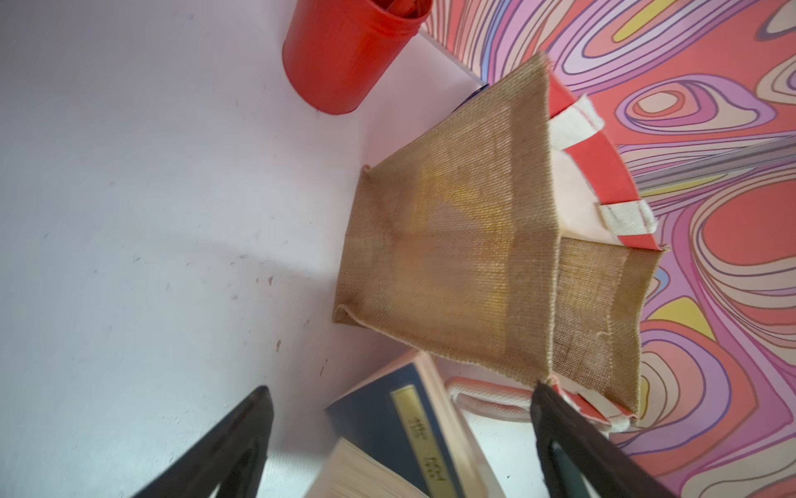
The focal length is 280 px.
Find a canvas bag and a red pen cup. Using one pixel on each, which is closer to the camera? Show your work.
Canvas bag: at (465, 277), depth: about 20.1 cm
Red pen cup: at (346, 38), depth: about 24.8 cm
Compare the depths: 20.1 < 24.8
Closer: canvas bag
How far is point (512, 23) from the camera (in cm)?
46.1
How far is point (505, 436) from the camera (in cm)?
46.5
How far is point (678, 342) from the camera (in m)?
0.642
